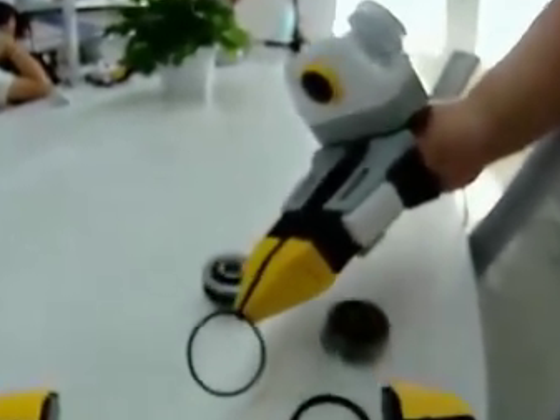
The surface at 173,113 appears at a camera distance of 28 in.
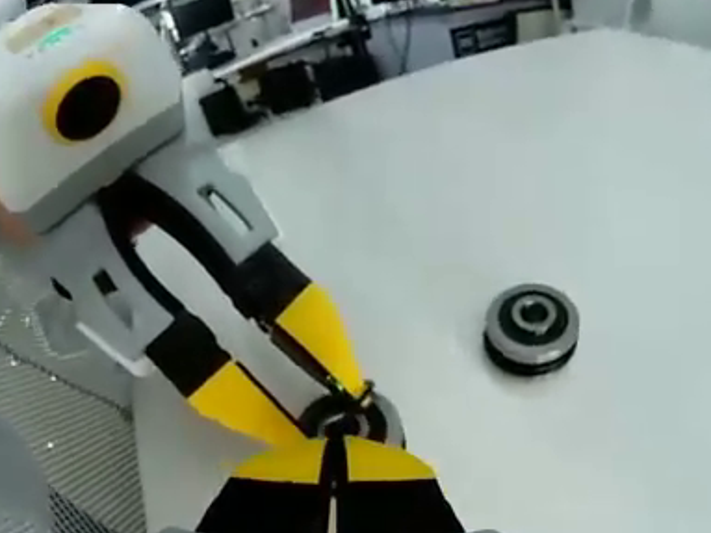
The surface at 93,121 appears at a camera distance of 4 in.
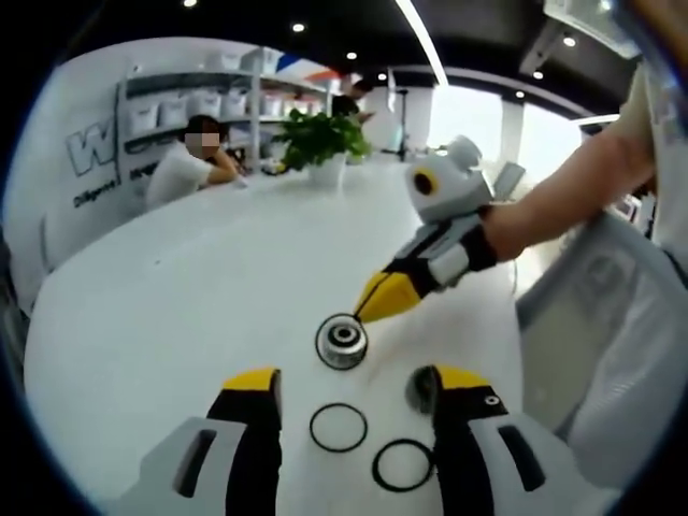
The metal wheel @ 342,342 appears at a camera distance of 8 in.
